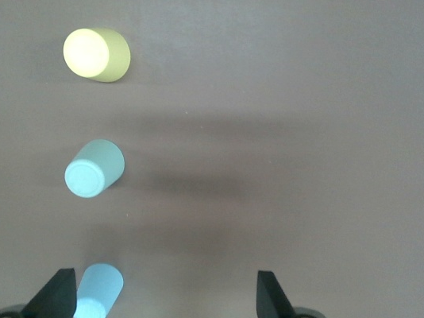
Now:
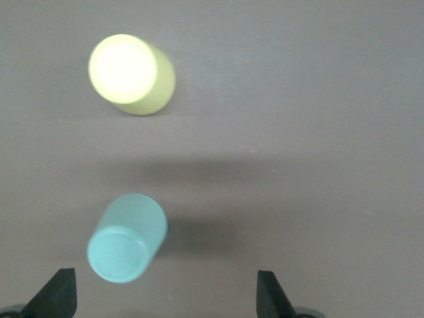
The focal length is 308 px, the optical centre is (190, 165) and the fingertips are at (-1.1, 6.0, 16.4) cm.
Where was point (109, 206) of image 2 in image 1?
[82, 147]
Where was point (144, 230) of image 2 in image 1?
[104, 164]
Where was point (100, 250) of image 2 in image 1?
[72, 174]
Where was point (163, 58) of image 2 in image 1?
[119, 42]
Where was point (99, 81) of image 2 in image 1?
[69, 61]
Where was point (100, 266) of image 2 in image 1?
[72, 185]
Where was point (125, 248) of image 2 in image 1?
[88, 174]
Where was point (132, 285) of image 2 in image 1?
[95, 201]
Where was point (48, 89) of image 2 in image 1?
[37, 59]
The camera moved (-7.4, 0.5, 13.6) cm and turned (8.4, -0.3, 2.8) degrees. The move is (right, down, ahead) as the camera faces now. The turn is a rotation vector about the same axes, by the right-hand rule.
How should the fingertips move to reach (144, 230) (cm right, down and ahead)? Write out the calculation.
Same point in image 1: (104, 164)
Lens distortion: small
With the camera's turn undone = (104, 164) rotated by (-8.4, 0.3, -2.8) degrees = (106, 214)
Parallax in x = 106 - 144 = -38 px
Pixels from centre = 106 - 190 = -84 px
Depth = (focal length × move right - pixels from centre × move ahead) / parallax = (308 × (-7.4) - (-84) × 13.6) / (-38) = (-2279.2 - (-1142.4)) / (-38) = -1136.8 / (-38) = 29.9 cm
Right of the camera = (x - centre x) × depth / focal length = (144 - 190) × 29.9 / 308 = -4.5 cm
Down from the camera = (y - centre y) × depth / focal length = (230 - 165) × 29.9 / 308 = 6.3 cm
Offset = (right, down, depth) - fingertips = (-4.5, 6.3, 29.9) - (-1.1, 6.0, 16.4) = (-3.4, 0.3, 13.5) cm
Between the fingers? no
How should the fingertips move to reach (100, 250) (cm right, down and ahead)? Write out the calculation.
Same point in image 1: (72, 174)
Lens distortion: small
With the camera's turn undone = (72, 174) rotated by (-8.4, 0.3, -2.8) degrees = (74, 225)
Parallax in x = 74 - 100 = -26 px
Pixels from centre = 74 - 190 = -116 px
Depth = (focal length × move right - pixels from centre × move ahead) / parallax = (308 × (-7.4) - (-116) × 13.6) / (-26) = (-2279.2 - (-1577.6)) / (-26) = -701.6 / (-26) = 27.0 cm
Right of the camera = (x - centre x) × depth / focal length = (100 - 190) × 27.0 / 308 = -7.9 cm
Down from the camera = (y - centre y) × depth / focal length = (250 - 165) × 27.0 / 308 = 7.5 cm
Offset = (right, down, depth) - fingertips = (-7.9, 7.5, 27.0) - (-1.1, 6.0, 16.4) = (-6.8, 1.5, 10.6) cm
Between the fingers? no
